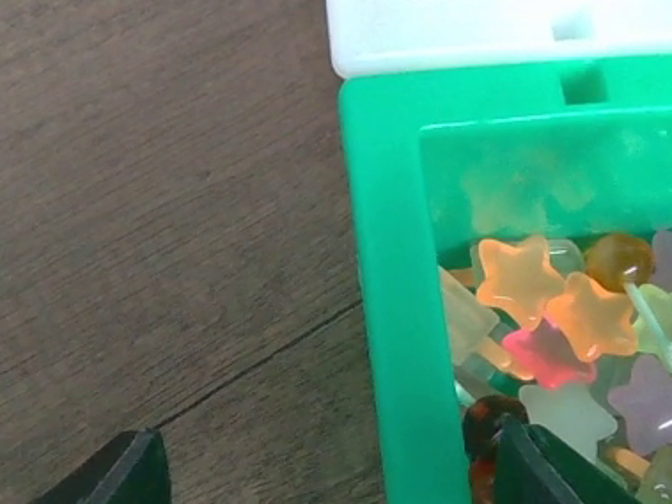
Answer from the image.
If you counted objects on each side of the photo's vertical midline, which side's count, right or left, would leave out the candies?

left

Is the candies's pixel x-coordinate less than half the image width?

no

